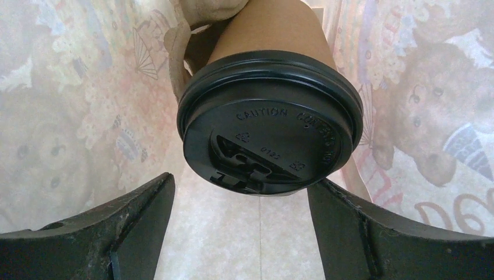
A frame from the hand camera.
the smooth plastic lid how wide
Give it in inches. Answer in JSON.
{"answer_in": 3.0}
Give the depth of the smooth plastic lid relative to the camera. Give it in inches. Answer in JSON.
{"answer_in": 3.6}
